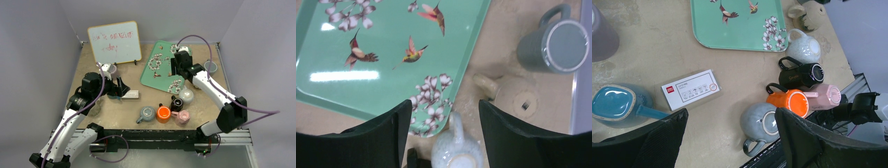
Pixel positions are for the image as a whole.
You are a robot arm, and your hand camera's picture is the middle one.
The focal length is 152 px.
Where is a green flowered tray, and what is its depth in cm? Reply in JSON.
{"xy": [383, 52], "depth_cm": 29.3}
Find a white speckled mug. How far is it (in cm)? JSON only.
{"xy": [456, 150], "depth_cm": 25.1}
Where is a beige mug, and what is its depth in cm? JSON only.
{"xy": [519, 96], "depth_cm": 25.7}
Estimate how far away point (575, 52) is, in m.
0.276
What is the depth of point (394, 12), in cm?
29.1
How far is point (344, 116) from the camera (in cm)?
29.3
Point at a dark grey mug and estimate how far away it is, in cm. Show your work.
Location: (561, 46)
Opposite edges: (538, 28), (579, 67)
Apparent span = sqrt((579 - 538)^2 + (67 - 28)^2) = 57 px
Actual span ≈ 10.2 cm
Depth = focal length * actual span / apparent span = 152 * 10.2 / 57 = 27.2 cm
